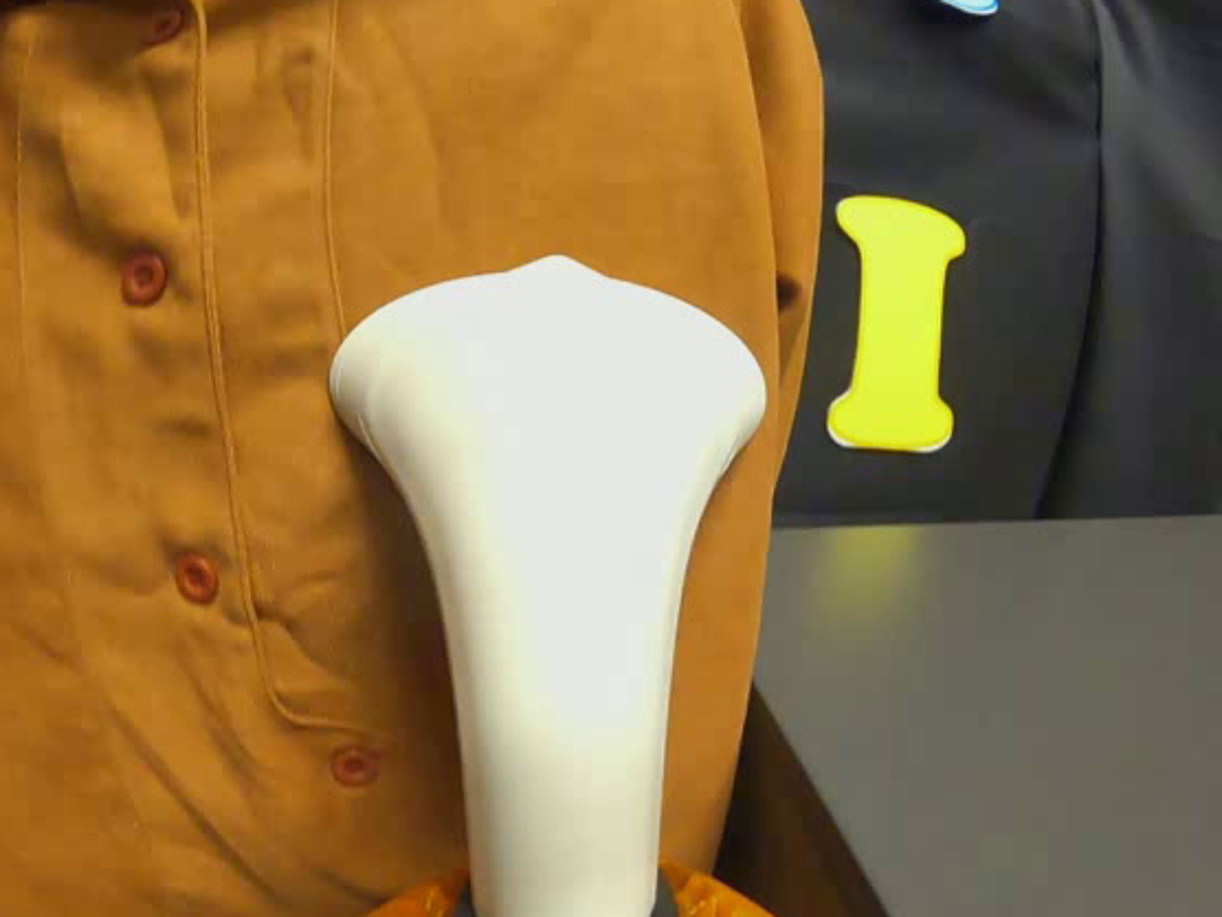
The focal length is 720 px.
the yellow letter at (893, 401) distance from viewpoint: 73.2 cm
